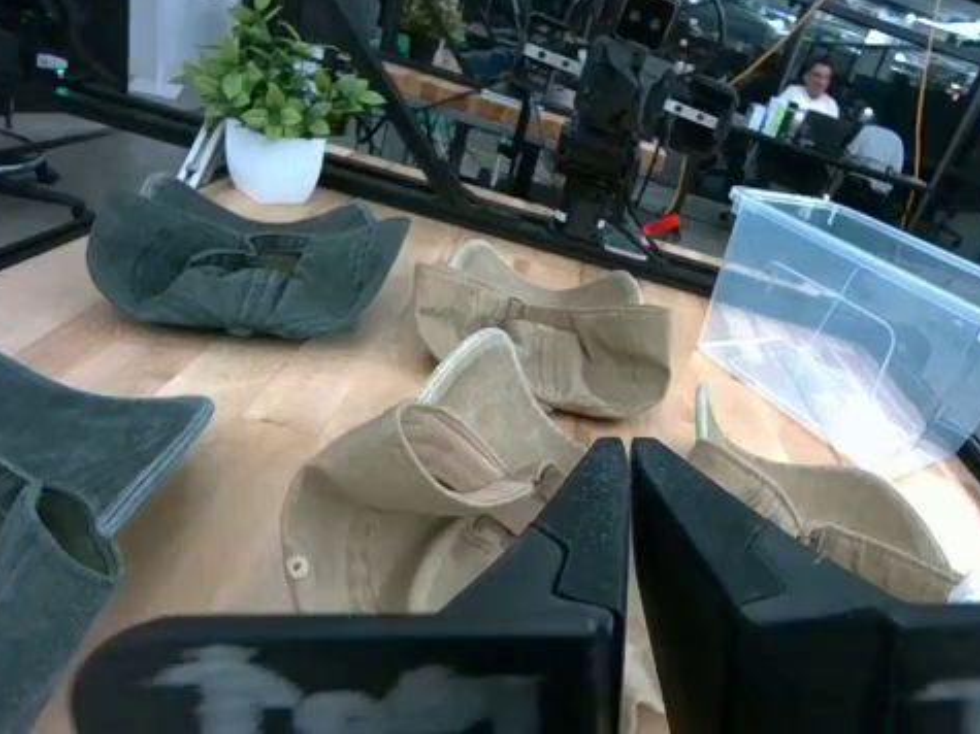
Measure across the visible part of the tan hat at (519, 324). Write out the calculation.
Real size ≈ 18.3 cm
Edges: (415, 300), (668, 358)
Size in the image = √((668 − 415)² + (358 − 300)²) = 260 px
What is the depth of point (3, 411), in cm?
30.2
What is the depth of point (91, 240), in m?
0.399
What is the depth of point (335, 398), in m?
0.400
